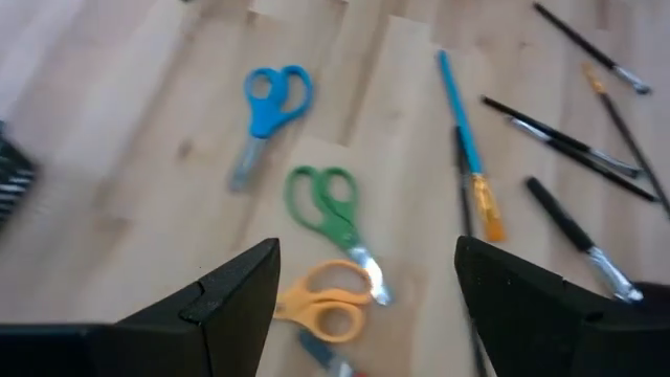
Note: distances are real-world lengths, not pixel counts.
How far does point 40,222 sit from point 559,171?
41.7cm

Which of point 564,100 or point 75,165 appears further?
point 564,100

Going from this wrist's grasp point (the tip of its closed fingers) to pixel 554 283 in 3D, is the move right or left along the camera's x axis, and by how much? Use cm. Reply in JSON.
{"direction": "right", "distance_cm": 3.7}

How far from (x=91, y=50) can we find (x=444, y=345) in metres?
0.381

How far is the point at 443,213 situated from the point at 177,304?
0.239m

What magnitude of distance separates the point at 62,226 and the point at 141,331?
27.0 cm

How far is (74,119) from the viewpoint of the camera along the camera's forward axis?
274mm

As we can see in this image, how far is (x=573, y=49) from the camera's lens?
0.338m

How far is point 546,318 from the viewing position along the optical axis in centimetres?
6.7

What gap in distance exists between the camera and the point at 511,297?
78mm

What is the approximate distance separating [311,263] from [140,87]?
0.210m

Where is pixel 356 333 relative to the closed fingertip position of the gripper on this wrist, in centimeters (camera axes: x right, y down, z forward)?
(0.3, 7.9, 12.5)

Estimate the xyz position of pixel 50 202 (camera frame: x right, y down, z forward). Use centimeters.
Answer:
(-21.6, 0.8, 25.2)

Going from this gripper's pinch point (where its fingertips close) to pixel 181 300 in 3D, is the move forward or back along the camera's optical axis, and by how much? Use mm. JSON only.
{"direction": "back", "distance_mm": 44}

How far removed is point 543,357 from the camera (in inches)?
2.69

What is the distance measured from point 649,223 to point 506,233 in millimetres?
128

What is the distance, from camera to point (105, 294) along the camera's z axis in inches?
9.25

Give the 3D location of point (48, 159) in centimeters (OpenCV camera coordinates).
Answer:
(-22.6, -2.5, 26.2)

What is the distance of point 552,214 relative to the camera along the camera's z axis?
0.276 metres

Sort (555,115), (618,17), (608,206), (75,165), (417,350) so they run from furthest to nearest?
(618,17)
(555,115)
(608,206)
(75,165)
(417,350)

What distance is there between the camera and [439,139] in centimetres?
29.5

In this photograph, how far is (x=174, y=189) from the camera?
26.3 cm

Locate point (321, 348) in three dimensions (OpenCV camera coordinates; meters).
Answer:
(-0.011, 0.108, 0.233)

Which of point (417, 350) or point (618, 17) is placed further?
point (618, 17)

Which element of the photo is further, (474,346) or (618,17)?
(618,17)

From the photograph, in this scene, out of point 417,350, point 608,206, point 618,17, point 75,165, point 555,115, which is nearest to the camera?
point 417,350

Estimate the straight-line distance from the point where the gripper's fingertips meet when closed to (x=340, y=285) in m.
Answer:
0.149
